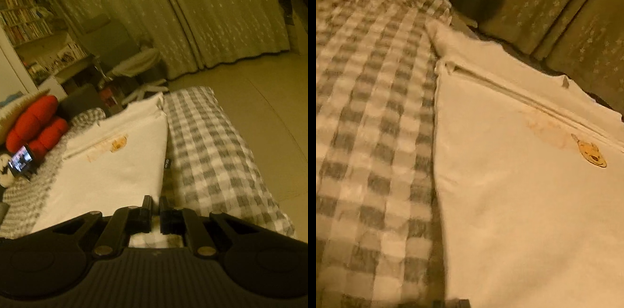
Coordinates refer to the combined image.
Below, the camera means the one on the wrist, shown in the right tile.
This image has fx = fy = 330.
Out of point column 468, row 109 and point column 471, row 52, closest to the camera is point column 468, row 109.
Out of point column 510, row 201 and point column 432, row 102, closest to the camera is point column 510, row 201.
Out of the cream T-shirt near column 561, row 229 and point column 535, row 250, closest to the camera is point column 535, row 250.
